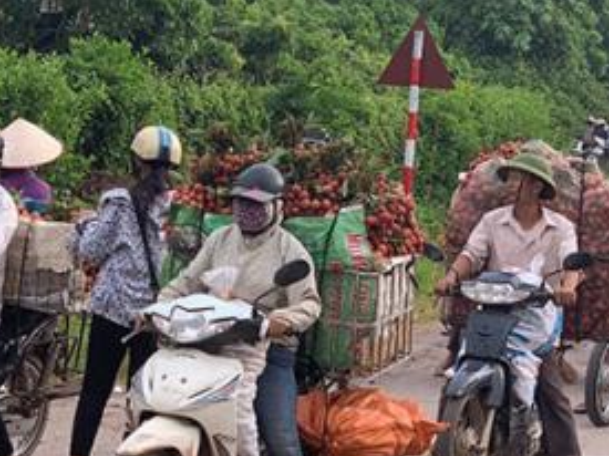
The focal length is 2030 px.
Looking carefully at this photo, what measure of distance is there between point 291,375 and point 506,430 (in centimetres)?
218

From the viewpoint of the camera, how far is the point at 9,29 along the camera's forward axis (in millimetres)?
20225

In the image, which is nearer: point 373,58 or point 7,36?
point 7,36

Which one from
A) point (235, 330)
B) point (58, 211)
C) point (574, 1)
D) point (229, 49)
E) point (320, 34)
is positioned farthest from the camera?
point (574, 1)

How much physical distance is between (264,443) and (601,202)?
14.3 feet

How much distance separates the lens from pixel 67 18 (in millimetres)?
20543

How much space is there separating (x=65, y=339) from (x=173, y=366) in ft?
8.91

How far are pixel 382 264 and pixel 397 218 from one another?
61 cm

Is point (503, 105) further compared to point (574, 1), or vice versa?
point (574, 1)

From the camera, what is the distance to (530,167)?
32.5 ft

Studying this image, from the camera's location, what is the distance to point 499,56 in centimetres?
4280

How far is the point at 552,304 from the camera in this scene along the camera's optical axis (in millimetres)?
10125

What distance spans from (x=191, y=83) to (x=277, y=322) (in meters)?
13.9

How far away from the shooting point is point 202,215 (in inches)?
360

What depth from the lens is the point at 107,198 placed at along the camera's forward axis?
31.3ft

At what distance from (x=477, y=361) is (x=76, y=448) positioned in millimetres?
1960

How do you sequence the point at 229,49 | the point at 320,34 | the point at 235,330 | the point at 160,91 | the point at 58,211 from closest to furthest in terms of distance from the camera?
the point at 235,330 < the point at 58,211 < the point at 160,91 < the point at 229,49 < the point at 320,34

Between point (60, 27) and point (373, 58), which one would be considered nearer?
point (60, 27)

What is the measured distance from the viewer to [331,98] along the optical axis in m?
25.4

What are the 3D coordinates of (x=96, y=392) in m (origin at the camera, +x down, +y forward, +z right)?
(0.76, 9.40, -0.96)

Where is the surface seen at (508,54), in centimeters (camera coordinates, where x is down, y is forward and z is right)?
(-363, 4265, 425)

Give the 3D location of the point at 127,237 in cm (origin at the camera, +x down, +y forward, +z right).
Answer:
(5, 944, -82)

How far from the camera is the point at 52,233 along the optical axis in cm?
979
